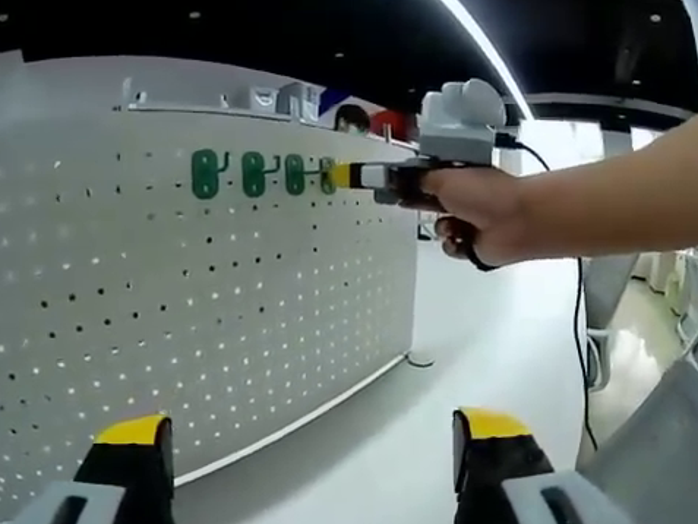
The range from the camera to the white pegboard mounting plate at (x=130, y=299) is 20.3 cm.
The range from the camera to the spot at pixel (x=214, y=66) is 237.9 cm.
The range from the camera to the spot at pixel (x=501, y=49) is 276.6 cm.
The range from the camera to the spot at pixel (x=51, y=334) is 14.9 cm.
